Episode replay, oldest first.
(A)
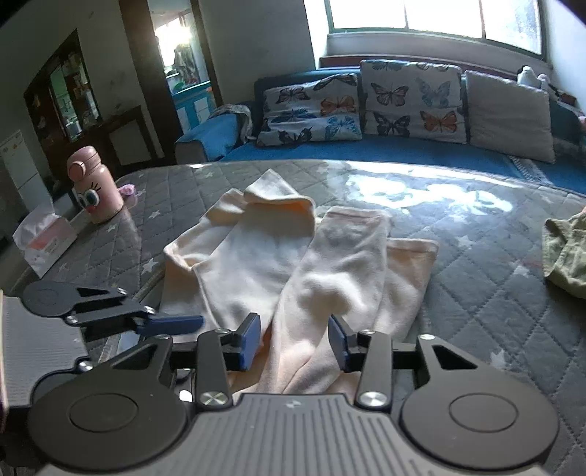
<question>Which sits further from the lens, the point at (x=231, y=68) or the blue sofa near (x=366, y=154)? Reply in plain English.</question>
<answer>Between the blue sofa near (x=366, y=154) and the point at (x=231, y=68), the one lying at greater depth is the point at (x=231, y=68).</answer>
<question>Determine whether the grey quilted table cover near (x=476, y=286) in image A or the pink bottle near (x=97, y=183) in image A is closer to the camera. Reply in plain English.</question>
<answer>Out of the grey quilted table cover near (x=476, y=286) in image A and the pink bottle near (x=97, y=183) in image A, closest to the camera is the grey quilted table cover.</answer>
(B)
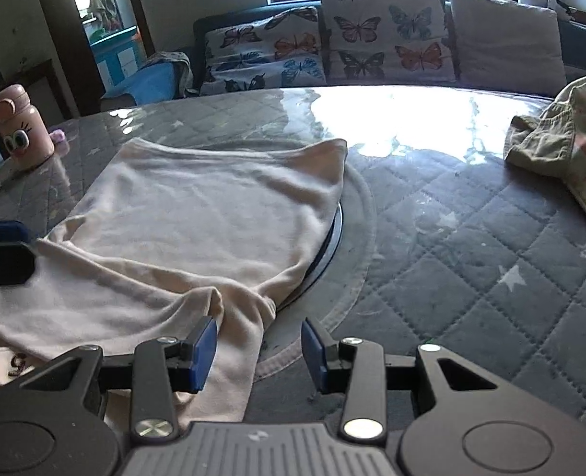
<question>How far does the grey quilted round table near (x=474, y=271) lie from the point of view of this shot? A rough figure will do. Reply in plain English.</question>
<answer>From the viewpoint of this photo, the grey quilted round table near (x=474, y=271) is 0.23 metres away.</answer>
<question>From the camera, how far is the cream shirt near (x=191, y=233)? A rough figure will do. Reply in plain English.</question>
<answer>In camera coordinates, the cream shirt near (x=191, y=233) has a depth of 0.30 metres.</answer>
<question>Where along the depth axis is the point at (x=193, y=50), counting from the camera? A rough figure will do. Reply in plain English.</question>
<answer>The distance between the lens and the point at (x=193, y=50) is 1.73 metres.</answer>
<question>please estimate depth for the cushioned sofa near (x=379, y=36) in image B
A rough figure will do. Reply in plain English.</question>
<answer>The image puts the cushioned sofa near (x=379, y=36) in image B at a depth of 1.47 metres.</answer>
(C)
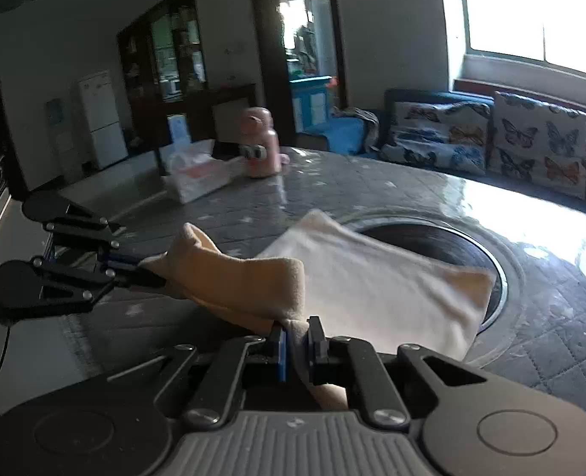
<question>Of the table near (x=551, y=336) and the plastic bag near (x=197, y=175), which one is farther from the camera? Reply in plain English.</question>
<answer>Measured from the camera, the farther of the plastic bag near (x=197, y=175) and the table near (x=551, y=336) is the plastic bag.</answer>
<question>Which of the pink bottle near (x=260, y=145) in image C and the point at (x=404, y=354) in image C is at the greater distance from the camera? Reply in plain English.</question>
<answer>Looking at the pink bottle near (x=260, y=145) in image C and the point at (x=404, y=354) in image C, the one further back is the pink bottle near (x=260, y=145) in image C.</answer>
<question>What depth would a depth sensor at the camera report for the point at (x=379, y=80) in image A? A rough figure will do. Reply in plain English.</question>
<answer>The range from the camera to the point at (x=379, y=80) in image A is 1.29 metres.</answer>
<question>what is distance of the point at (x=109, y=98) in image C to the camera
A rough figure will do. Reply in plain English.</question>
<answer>From the lens, the point at (x=109, y=98) in image C is about 3.74 metres away.</answer>
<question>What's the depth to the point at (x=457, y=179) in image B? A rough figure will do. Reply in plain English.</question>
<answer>The point at (x=457, y=179) in image B lies at roughly 0.32 metres from the camera.</answer>
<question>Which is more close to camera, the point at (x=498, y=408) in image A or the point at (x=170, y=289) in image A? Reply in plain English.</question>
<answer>Comparing the point at (x=498, y=408) in image A with the point at (x=170, y=289) in image A, the nearer to the camera is the point at (x=498, y=408) in image A.</answer>
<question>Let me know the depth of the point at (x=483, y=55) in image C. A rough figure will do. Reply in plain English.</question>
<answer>The point at (x=483, y=55) in image C has a depth from the camera of 1.93 metres.</answer>
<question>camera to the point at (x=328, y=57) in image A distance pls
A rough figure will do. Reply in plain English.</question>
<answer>From where the picture was taken, the point at (x=328, y=57) in image A is about 1.60 metres away.</answer>
